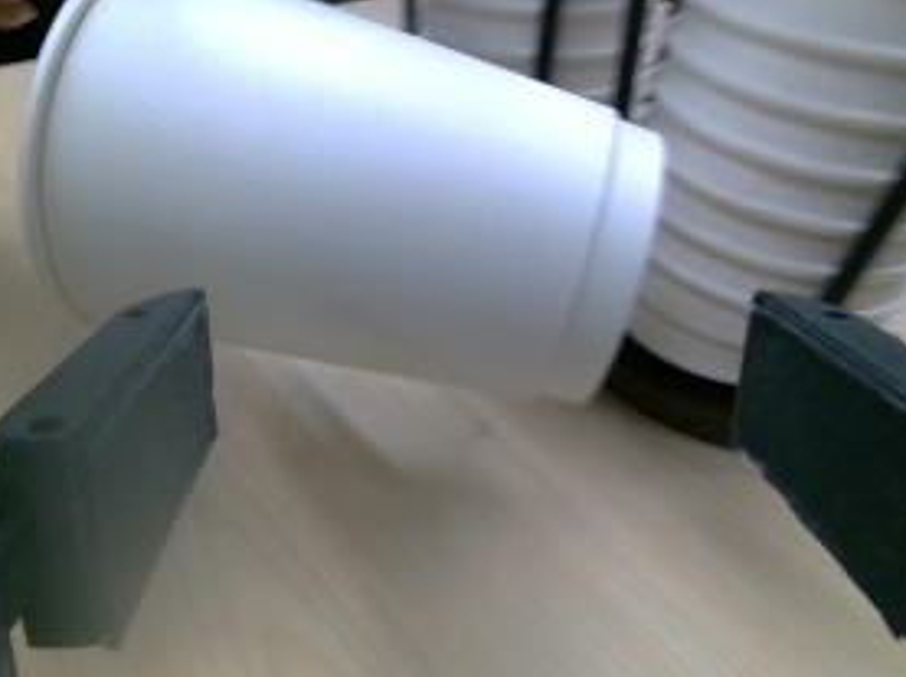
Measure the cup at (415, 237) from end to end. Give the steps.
Real size ≈ 12.0 cm
Edge pixels: (33, 87), (627, 321)
Size in the image = sqrt((627 - 33)^2 + (321 - 87)^2) = 638 px
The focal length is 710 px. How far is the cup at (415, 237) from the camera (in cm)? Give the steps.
Distance = focal length * real size / size in the image = 710 * 12.0 / 638 = 13.4 cm
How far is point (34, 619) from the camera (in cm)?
6.7
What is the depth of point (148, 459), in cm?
7.7
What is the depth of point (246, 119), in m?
0.131
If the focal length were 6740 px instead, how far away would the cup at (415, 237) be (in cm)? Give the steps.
Distance = focal length * real size / size in the image = 6740 * 12.0 / 638 = 126.8 cm
